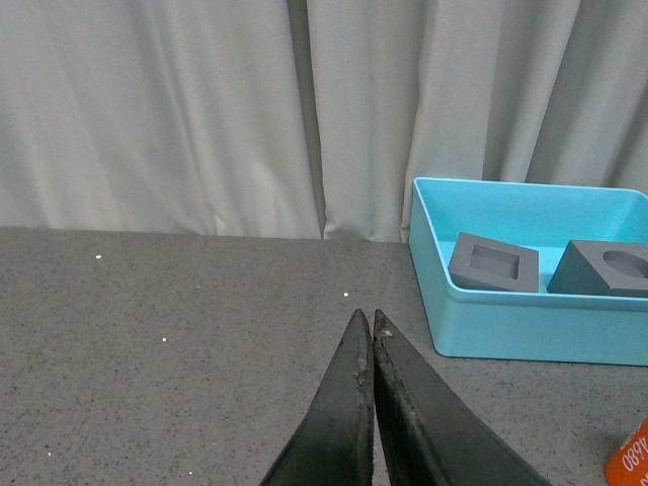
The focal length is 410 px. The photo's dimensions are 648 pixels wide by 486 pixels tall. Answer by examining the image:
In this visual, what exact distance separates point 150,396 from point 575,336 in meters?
0.42

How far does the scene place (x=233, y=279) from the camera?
53.0 centimetres

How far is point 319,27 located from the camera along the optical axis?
446 mm

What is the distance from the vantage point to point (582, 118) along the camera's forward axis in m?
0.53

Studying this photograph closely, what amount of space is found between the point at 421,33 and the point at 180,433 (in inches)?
19.58

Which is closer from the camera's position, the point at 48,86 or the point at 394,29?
the point at 394,29

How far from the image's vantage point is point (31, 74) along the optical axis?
1.619 feet

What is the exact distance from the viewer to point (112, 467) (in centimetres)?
32.7

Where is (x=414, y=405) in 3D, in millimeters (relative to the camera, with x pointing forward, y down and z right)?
(68, 26, 15)

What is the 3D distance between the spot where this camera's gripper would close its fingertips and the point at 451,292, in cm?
29.3

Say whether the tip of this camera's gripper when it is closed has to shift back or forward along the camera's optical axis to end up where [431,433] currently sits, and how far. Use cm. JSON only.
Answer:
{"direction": "back", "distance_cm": 4.0}

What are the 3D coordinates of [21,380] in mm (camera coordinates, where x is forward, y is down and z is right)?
(392, 128, -296)

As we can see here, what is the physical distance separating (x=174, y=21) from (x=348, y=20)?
0.20 metres

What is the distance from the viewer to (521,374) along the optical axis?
41.8cm

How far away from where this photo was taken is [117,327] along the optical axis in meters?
0.45

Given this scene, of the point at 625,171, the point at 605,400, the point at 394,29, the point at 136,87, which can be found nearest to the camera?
the point at 605,400

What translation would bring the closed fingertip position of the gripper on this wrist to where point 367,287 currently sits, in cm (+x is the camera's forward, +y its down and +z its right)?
(42.6, 3.1, 4.6)

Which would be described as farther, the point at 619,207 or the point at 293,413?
the point at 619,207

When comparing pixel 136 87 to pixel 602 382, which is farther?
pixel 136 87

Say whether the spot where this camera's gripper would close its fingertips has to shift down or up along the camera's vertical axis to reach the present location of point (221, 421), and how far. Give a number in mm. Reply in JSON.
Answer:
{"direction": "down", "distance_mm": 137}

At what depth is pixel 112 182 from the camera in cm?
57.0

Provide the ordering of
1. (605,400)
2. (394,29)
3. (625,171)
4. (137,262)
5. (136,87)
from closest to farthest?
(605,400)
(394,29)
(136,87)
(137,262)
(625,171)

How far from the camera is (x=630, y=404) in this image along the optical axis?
1.292 feet

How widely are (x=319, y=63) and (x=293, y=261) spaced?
258 mm

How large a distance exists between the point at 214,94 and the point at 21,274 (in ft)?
1.13

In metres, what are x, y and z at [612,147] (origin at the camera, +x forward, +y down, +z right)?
(0.570, -0.145, 0.411)

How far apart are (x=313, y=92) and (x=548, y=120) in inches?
12.54
